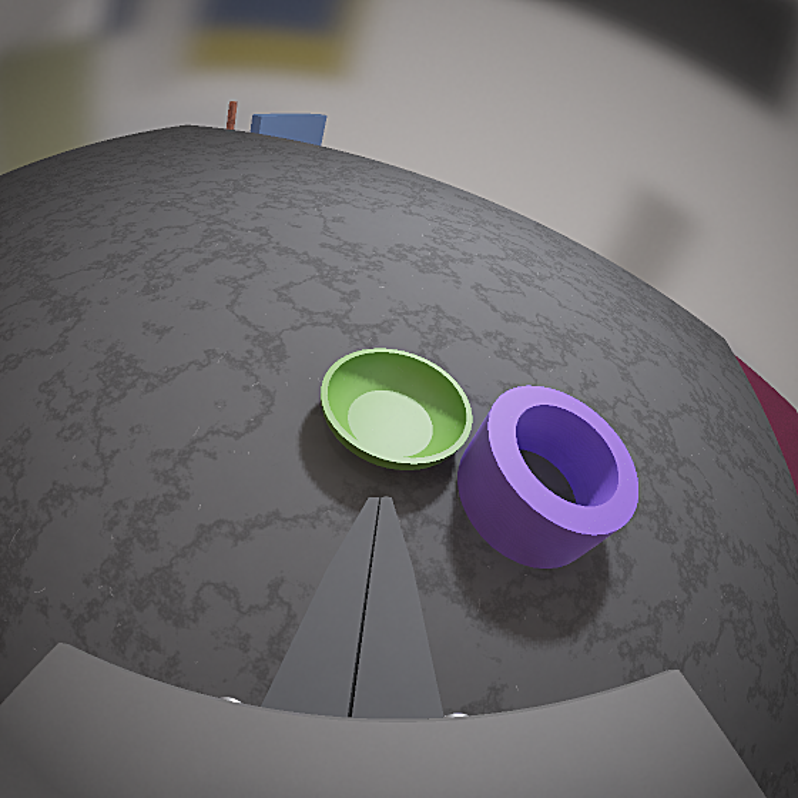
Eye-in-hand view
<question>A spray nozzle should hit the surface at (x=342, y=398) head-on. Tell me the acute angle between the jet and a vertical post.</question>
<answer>39°.</answer>
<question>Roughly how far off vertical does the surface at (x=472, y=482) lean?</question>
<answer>0°.</answer>
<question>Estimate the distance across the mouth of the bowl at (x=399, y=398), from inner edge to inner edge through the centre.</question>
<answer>9.0 centimetres.</answer>
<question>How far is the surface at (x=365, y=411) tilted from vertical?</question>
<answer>90°.</answer>
